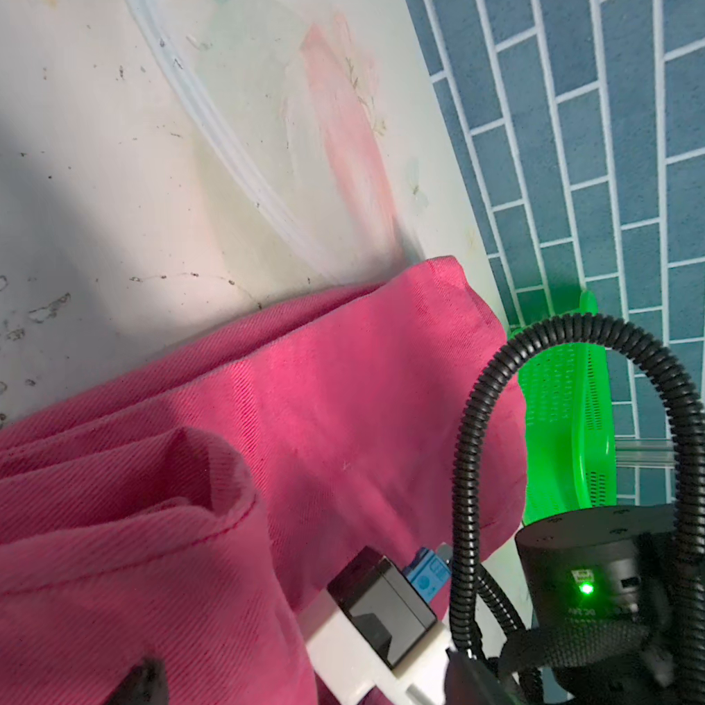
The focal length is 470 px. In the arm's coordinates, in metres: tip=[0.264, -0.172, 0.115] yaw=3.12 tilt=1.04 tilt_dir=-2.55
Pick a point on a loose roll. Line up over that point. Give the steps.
Loose roll: at (87, 491)
Going straight down, the gripper lands at: (51, 575)
Error right in the image: about -0.003 m
Error up in the image: about 0.028 m
Image right, in the arm's axes = (cos(yaw), sin(yaw)) = (cos(3.12), sin(3.12)) = (-1.000, 0.022)
Image up, in the arm's axes = (-sin(yaw), cos(yaw)) = (-0.022, -1.000)
Move = error right * image right + error up * image up = -0.003 * (-1.000, 0.022) + 0.028 * (-0.022, -1.000) = (0.002, -0.028) m
Goal = tip + move = (0.264, -0.172) + (0.002, -0.028) = (0.266, -0.200) m
Length of the move = sqrt(0.002^2 + (-0.028)^2) = 0.028 m
Lined up before the move (within 0.02 m)? 0.028 >= 0.02, so no
